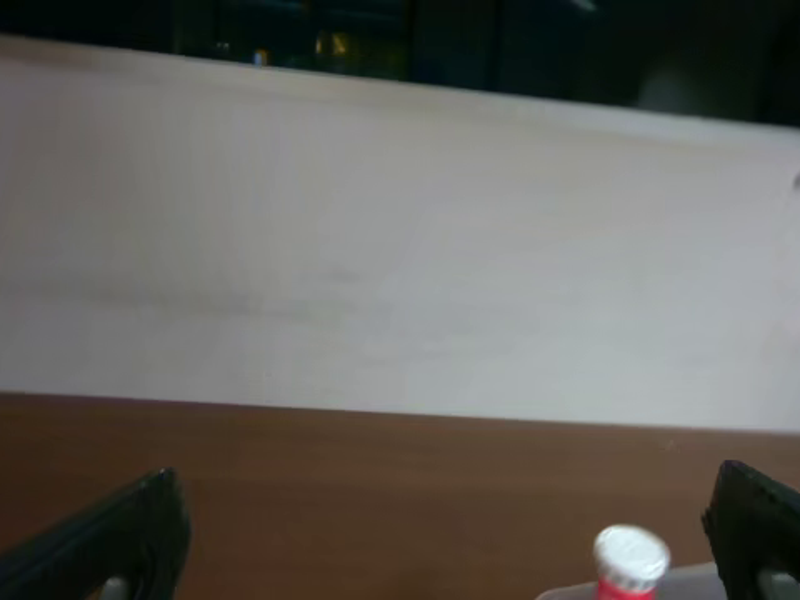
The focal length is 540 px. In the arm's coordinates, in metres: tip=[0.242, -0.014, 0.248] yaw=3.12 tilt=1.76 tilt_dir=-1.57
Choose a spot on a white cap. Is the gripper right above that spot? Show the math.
White cap: pixel (630, 550)
Where the gripper would land: below the picture
Gap right in the picture ≈ 0.104 m
Gap up in the picture ≈ 0.144 m
Picture right, in the arm's axes = (cos(yaw), sin(yaw)) = (cos(3.12), sin(3.12)) = (-1.000, 0.022)
Picture up, in the arm's axes = (-sin(yaw), cos(yaw)) = (-0.022, -1.000)
Move = gap right * picture right + gap up * picture up = 0.104 * (-1.000, 0.022) + 0.144 * (-0.022, -1.000) = (-0.107, -0.142) m
New position = tip + move = (0.242, -0.014) + (-0.107, -0.142) = (0.135, -0.156) m
Length of the move = sqrt((-0.107)^2 + (-0.142)^2) = 0.178 m
Lined up (within 0.02 m)? 0.178 >= 0.02, so no
